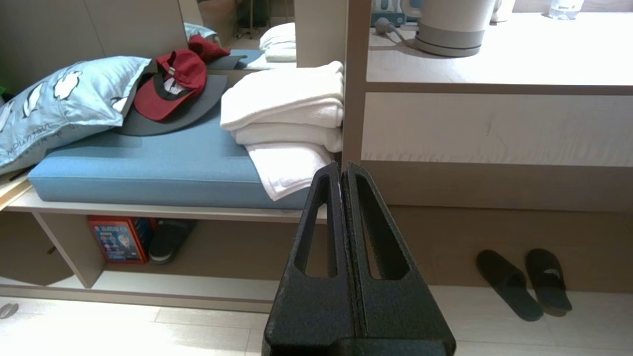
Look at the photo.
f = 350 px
What distance separates the spot at <289, 32> from the camera? (in millimetres) Answer in JSON.
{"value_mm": 1241}
The slippers located at <520, 284> are less than 2000 millimeters from camera, true? Answer in JSON.
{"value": true}
The shoe shelf located at <190, 283> or the spot at <88, 118>: which one is farther away from the camera? Answer in JSON.
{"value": "shoe shelf located at <190, 283>"}
Camera-to-spot at <97, 97> range? (in millimetres) Answer in JSON.
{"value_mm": 854}
checking depth order, the spot at <367, 45> or the spot at <22, 11> nearer the camera? Answer in JSON.
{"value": "spot at <367, 45>"}
What's the camera depth reading for the spot at <567, 277>? (in millimetres) Answer in JSON.
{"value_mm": 1187}
What depth does the camera see the spot at <160, 308> at? (in millimetres) Answer in JSON.
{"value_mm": 1121}
